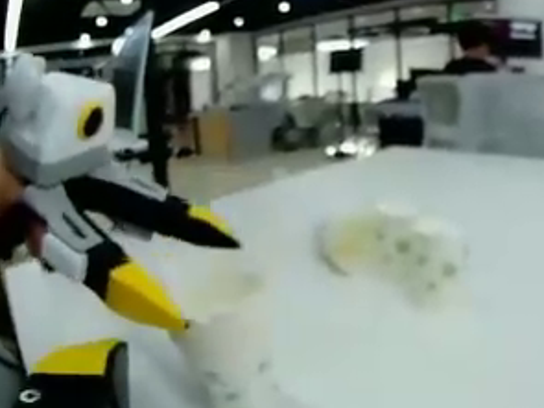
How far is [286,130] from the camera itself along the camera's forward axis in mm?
5941

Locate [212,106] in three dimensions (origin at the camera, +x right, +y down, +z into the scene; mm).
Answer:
(-920, -1450, 5745)

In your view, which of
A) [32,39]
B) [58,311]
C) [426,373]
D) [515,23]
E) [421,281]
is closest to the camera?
[426,373]

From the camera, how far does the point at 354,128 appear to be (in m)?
5.72

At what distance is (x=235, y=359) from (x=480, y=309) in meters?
0.26

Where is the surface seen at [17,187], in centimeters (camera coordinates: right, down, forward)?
(-17.0, -0.7, 21.8)

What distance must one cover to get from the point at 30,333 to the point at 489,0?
6.00m

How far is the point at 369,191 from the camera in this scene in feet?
2.61

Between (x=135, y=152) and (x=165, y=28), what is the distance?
5.88m

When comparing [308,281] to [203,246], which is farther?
[308,281]

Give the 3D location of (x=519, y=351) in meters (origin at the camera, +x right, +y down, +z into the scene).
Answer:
(0.201, 0.131, 0.266)

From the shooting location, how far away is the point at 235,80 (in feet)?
19.27

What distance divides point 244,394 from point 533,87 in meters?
1.12

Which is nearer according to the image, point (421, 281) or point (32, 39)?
point (421, 281)

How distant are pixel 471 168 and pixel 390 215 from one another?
629 millimetres

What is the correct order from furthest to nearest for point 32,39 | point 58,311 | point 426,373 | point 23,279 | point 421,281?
point 32,39 > point 23,279 > point 58,311 > point 421,281 > point 426,373

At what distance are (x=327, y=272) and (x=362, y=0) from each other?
5894 mm

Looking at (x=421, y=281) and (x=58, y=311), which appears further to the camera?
(x=58, y=311)

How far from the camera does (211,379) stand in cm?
23.4

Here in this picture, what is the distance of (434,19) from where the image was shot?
5022 mm

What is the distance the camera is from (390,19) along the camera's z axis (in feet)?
17.34

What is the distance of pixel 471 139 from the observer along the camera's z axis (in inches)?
42.57

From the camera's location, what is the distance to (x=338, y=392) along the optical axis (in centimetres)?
27.3
